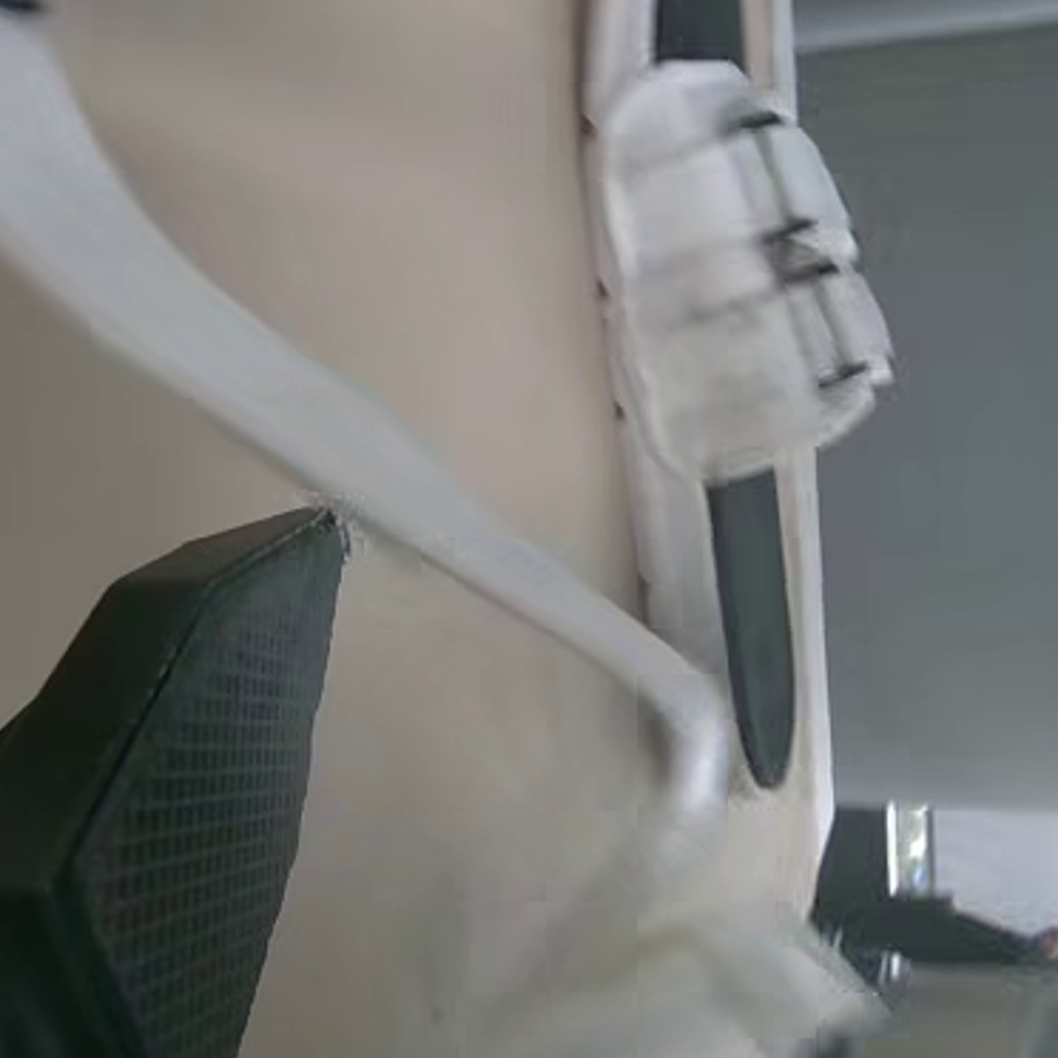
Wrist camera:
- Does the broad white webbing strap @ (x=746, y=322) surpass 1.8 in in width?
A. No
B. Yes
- B.
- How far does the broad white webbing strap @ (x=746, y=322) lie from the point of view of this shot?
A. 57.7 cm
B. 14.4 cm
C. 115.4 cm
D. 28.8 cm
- D.
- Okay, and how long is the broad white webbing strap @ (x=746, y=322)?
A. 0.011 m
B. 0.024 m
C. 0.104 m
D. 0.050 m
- C.
